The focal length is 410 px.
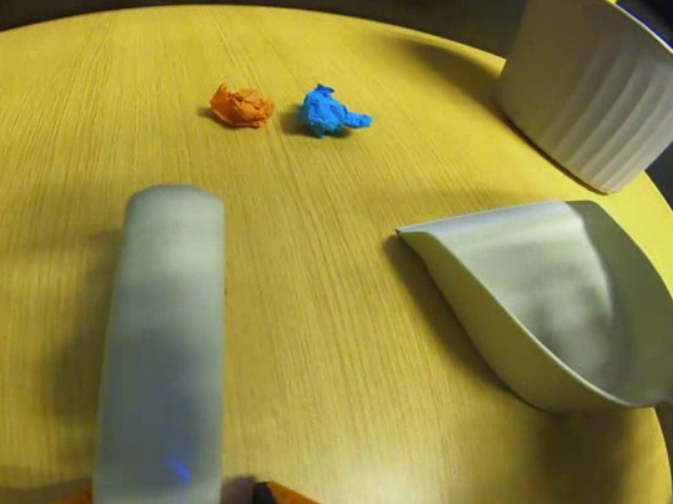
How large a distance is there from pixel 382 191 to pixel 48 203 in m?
0.188

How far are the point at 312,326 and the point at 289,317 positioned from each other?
0.011 meters

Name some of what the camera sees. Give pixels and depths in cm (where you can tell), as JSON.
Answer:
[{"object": "small pale broom", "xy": [156, 364], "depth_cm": 9.6}, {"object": "dustpan", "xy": [557, 302]}, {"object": "orange paper scrap", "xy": [241, 105], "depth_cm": 23.2}, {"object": "blue scrap", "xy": [330, 110], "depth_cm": 24.8}]

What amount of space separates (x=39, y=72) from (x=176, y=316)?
29.6cm

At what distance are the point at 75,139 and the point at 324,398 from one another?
216 millimetres

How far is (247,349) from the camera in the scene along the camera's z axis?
15.6cm

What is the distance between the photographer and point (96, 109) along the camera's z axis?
0.717ft

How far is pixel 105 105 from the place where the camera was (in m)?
0.222

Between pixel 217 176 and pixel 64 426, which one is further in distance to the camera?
pixel 217 176

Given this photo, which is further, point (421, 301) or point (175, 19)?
point (175, 19)

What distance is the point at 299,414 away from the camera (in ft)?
0.483

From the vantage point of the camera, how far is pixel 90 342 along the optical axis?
0.134 meters

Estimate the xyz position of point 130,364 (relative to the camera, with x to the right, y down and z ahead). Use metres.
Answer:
(-0.055, 0.035, 0.094)

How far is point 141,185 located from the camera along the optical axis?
0.621ft

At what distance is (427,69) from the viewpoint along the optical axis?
39.7 cm

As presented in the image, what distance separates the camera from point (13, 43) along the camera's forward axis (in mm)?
261

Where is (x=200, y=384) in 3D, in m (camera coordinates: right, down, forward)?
(-0.036, 0.042, 0.100)

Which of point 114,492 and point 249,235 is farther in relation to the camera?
point 249,235
